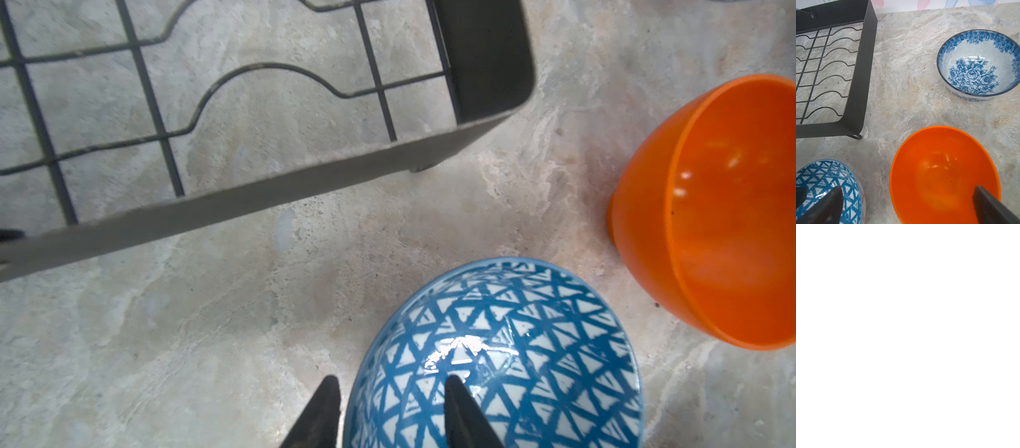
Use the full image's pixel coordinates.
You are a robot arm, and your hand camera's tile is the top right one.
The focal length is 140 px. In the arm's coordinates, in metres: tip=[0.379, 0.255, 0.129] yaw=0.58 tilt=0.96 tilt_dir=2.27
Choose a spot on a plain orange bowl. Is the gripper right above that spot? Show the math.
Plain orange bowl: at (941, 179)
Spot straight below the gripper: (919, 193)
Error right in the picture ≈ 0.029 m
Error up in the picture ≈ 0.015 m
Picture right, in the arm's axes = (cos(yaw), sin(yaw)) = (cos(0.58), sin(0.58)) = (0.836, 0.548)
Picture up, in the arm's axes = (-sin(yaw), cos(yaw)) = (-0.548, 0.836)
Move = error right · picture right + error up · picture up = 0.029 · (0.836, 0.548) + 0.015 · (-0.548, 0.836) = (0.016, 0.028) m
Target = tip + move = (0.379, 0.255) + (0.016, 0.028) = (0.395, 0.283) m
Length of the move = √(0.016² + 0.028²) = 0.032 m
Lined up (within 0.02 m)? 0.032 ≥ 0.02, so no
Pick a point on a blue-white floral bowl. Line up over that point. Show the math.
Blue-white floral bowl: at (980, 64)
Spot straight below the gripper: (919, 193)
Error right in the picture ≈ 0.118 m
Error up in the picture ≈ 0.188 m
Picture right, in the arm's axes = (cos(yaw), sin(yaw)) = (cos(0.58), sin(0.58)) = (0.836, 0.548)
Picture up, in the arm's axes = (-sin(yaw), cos(yaw)) = (-0.548, 0.836)
Move = error right · picture right + error up · picture up = 0.118 · (0.836, 0.548) + 0.188 · (-0.548, 0.836) = (-0.004, 0.222) m
Target = tip + move = (0.379, 0.255) + (-0.004, 0.222) = (0.375, 0.477) m
Length of the move = √((-0.004)² + 0.222²) = 0.222 m
Lined up before moving (within 0.02 m)? 0.222 ≥ 0.02, so no
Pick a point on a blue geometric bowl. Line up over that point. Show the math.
Blue geometric bowl: at (823, 184)
Spot straight below the gripper: (919, 193)
Error right in the picture ≈ -0.140 m
Error up in the picture ≈ 0.013 m
Picture right, in the arm's axes = (cos(yaw), sin(yaw)) = (cos(0.58), sin(0.58)) = (0.836, 0.548)
Picture up, in the arm's axes = (-sin(yaw), cos(yaw)) = (-0.548, 0.836)
Move = error right · picture right + error up · picture up = -0.140 · (0.836, 0.548) + 0.013 · (-0.548, 0.836) = (-0.124, -0.066) m
Target = tip + move = (0.379, 0.255) + (-0.124, -0.066) = (0.255, 0.189) m
Length of the move = √((-0.124)² + (-0.066)²) = 0.140 m
Lined up before moving (within 0.02 m)? 0.140 ≥ 0.02, so no
